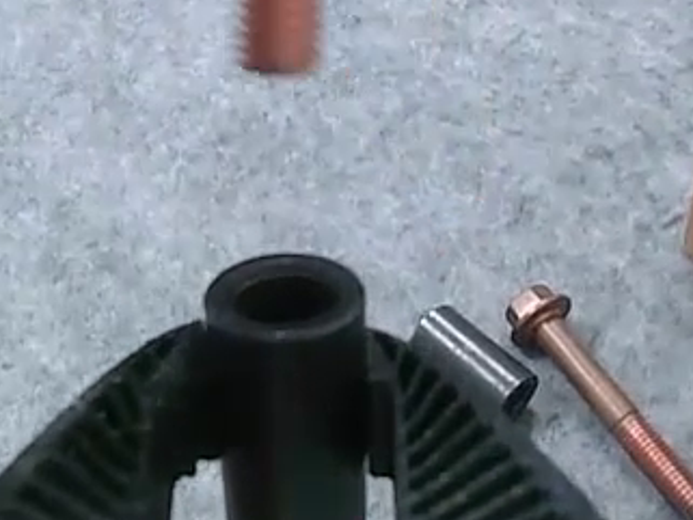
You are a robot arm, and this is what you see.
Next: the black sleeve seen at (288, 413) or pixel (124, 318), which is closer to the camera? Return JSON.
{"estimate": "black sleeve seen at (288, 413)"}
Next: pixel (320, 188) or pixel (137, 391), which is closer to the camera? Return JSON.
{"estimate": "pixel (137, 391)"}
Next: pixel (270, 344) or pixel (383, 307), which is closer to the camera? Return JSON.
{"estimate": "pixel (270, 344)"}
